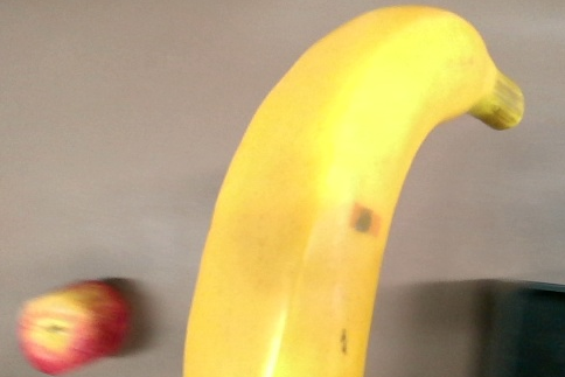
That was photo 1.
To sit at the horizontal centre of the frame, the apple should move right.
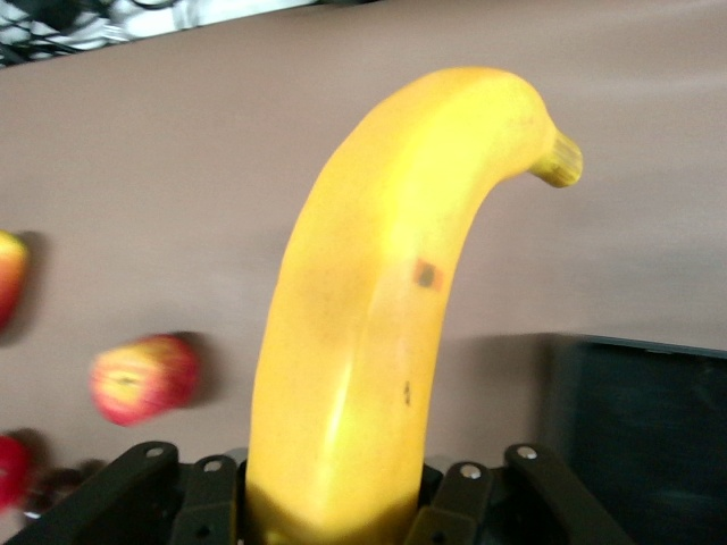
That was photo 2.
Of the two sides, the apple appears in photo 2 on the left.
